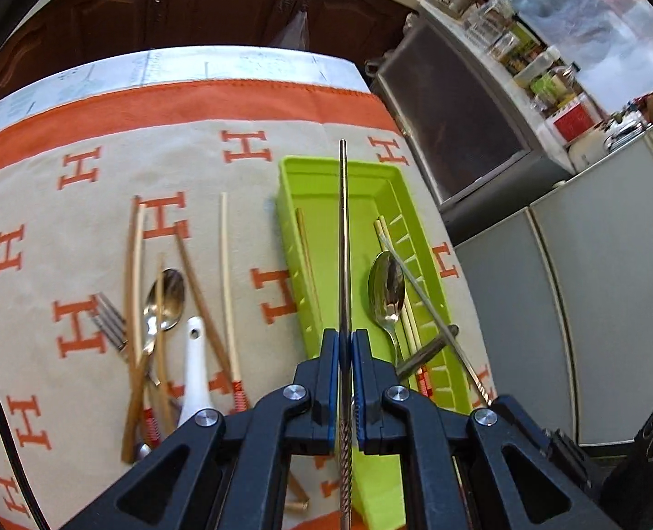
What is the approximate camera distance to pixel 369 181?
261mm

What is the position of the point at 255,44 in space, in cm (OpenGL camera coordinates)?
(-22.4, 67.1, -64.3)

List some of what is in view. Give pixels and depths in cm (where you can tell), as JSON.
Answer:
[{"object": "steel spoon", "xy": [387, 286], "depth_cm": 22.7}, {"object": "fork", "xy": [110, 318], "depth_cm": 16.1}, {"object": "green tray", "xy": [323, 162], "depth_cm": 22.3}, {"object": "twisted-handled metal chopstick", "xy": [344, 231]}, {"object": "white ceramic spoon", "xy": [195, 369], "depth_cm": 16.8}]

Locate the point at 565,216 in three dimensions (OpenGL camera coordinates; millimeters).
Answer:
(463, 97, -396)

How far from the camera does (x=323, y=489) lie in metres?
0.172

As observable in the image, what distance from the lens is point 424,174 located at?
2.278ft

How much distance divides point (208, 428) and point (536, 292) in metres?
0.619

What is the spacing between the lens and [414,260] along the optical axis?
0.245 metres

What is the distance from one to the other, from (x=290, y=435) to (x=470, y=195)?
666 mm

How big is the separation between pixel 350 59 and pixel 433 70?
0.329 meters

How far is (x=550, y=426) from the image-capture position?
15.65 inches

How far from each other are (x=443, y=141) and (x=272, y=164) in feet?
1.865

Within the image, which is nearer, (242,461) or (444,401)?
(242,461)

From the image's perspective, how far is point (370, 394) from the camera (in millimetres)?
79

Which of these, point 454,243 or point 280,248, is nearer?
point 280,248

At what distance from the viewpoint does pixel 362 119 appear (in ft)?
1.090

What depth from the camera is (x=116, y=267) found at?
174 mm

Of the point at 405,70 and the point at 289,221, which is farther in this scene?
the point at 405,70
